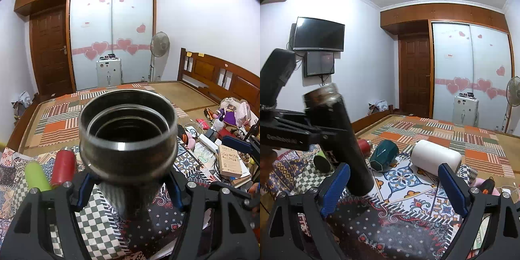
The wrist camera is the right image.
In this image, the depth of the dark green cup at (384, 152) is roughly 0.353 m.
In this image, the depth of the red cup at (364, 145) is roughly 0.416 m.
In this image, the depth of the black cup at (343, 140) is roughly 0.155 m.
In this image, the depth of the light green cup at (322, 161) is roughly 0.325 m.
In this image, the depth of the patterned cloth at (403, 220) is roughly 0.201 m.
